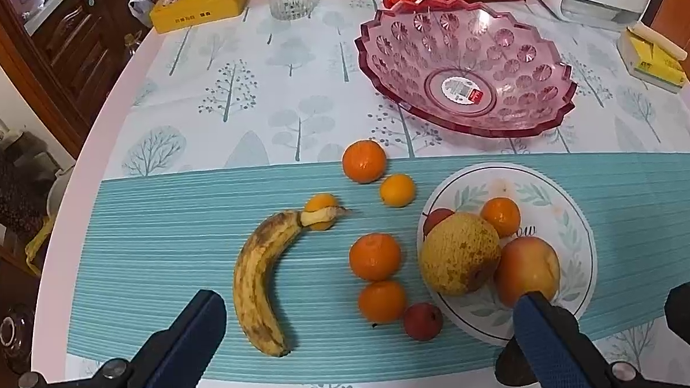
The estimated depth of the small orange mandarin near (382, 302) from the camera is 27.7 centimeters.
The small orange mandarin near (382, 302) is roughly 4.0 centimeters across.
